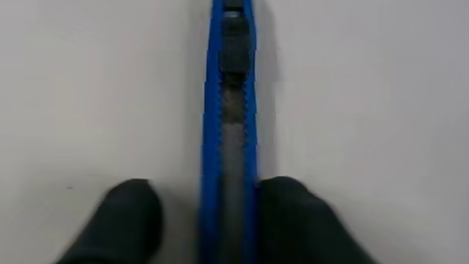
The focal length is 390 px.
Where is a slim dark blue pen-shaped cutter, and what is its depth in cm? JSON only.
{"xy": [217, 253], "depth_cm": 9.6}
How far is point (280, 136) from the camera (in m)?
0.113
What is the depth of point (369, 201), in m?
0.104
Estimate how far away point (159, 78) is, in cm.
12.6
